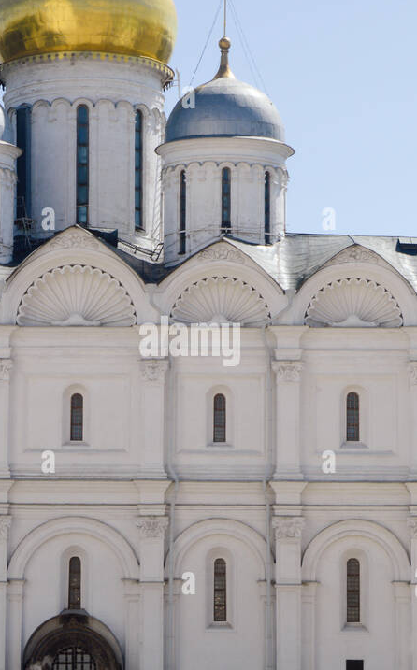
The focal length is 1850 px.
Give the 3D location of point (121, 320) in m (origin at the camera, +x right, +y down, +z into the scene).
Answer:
(-2.18, -0.37, 46.16)

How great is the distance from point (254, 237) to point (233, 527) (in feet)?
25.2

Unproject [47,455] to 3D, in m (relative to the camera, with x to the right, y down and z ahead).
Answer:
(-3.97, 2.97, 45.46)

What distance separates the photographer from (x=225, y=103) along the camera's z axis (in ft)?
159

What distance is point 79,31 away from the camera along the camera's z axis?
5093cm

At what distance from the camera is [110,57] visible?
5142 cm

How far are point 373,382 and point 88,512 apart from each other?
25.6 feet

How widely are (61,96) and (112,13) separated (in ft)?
8.88

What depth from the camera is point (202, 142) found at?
1891 inches

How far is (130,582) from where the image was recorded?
45179mm

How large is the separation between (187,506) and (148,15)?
14.3 meters

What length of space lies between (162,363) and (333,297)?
4667 mm

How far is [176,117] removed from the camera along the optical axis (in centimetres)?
4907

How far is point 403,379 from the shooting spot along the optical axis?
46.2m

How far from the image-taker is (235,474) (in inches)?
1800

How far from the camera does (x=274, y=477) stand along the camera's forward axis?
45.2 metres

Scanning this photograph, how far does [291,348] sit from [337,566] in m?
5.55

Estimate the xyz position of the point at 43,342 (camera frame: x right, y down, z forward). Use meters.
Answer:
(-4.09, 0.19, 45.85)
